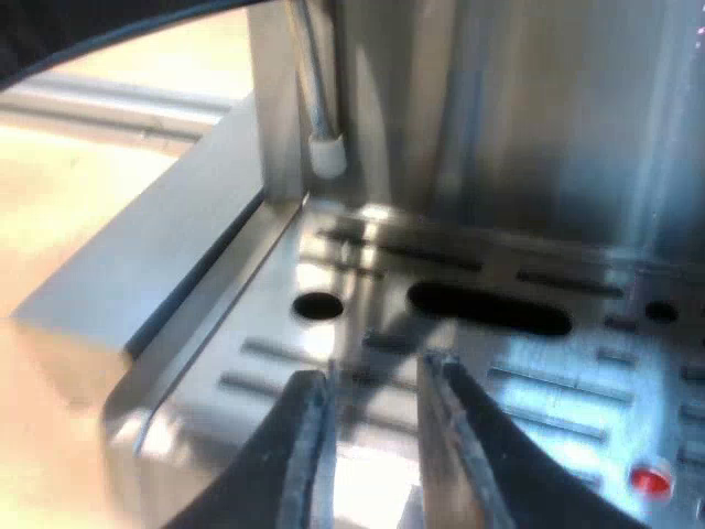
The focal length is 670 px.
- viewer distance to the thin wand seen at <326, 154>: 25 cm.
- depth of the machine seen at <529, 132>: 23 cm.
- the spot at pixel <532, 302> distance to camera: 23 cm.
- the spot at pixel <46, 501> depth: 25 cm.
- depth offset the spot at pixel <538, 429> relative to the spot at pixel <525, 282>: -5 cm.
